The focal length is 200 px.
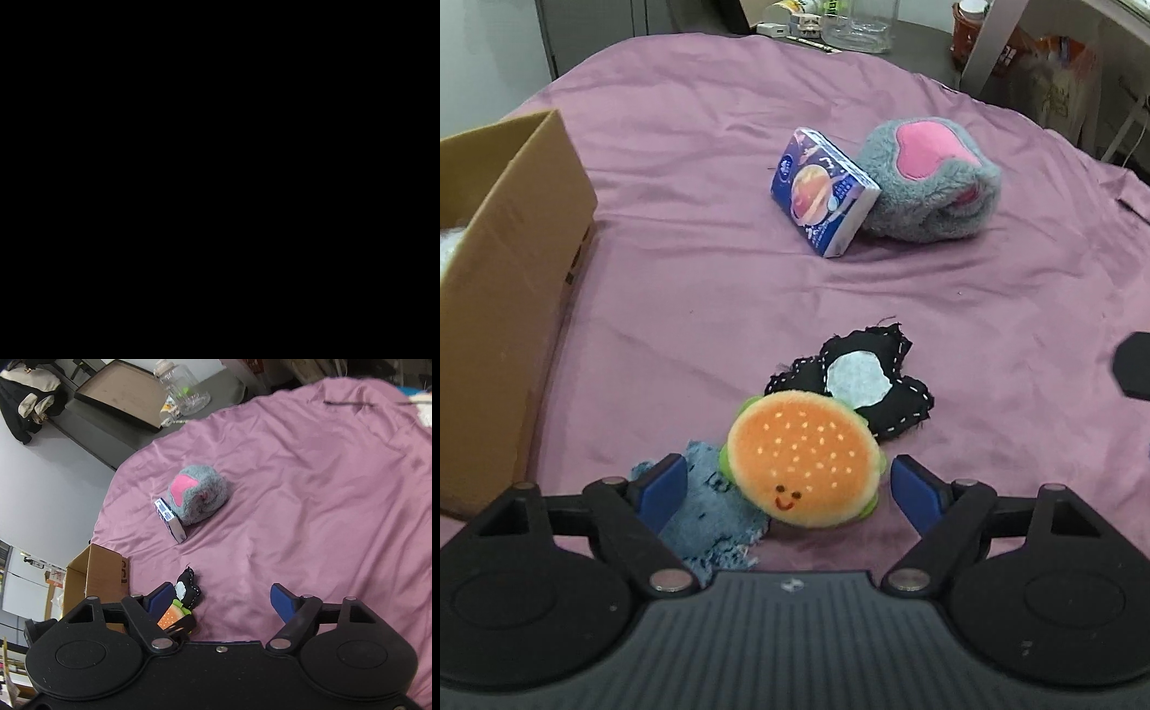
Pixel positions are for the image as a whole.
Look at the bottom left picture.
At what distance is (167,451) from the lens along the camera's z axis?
0.464 meters

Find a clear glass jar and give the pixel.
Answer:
[187,386]

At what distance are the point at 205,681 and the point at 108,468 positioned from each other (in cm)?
183.5

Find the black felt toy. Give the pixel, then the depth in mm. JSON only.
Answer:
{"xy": [189, 588], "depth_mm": 248}

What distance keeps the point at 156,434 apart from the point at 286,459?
606 mm

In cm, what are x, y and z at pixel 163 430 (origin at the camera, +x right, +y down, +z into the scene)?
(-22.1, -40.1, 66.0)

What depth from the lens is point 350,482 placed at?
21.2 cm

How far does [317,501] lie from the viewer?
226 mm

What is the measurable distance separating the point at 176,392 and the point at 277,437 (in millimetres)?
446

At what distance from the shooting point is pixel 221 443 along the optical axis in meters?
0.361

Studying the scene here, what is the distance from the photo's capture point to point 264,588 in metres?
0.215

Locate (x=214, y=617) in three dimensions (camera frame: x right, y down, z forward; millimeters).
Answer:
(-10, 99, 233)

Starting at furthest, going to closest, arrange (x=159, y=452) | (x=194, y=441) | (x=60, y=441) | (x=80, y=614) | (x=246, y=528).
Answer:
(x=60, y=441), (x=159, y=452), (x=194, y=441), (x=246, y=528), (x=80, y=614)

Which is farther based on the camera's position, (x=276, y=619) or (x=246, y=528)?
(x=246, y=528)

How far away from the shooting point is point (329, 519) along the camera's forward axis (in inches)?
8.35

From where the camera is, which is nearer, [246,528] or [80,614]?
[80,614]

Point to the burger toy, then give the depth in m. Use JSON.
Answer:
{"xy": [173, 615], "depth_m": 0.232}

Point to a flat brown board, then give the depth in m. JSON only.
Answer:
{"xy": [121, 394], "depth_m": 0.602}

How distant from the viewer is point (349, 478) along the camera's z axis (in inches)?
8.44

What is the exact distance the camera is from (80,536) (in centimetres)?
126.4

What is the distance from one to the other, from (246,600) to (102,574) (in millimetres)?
260
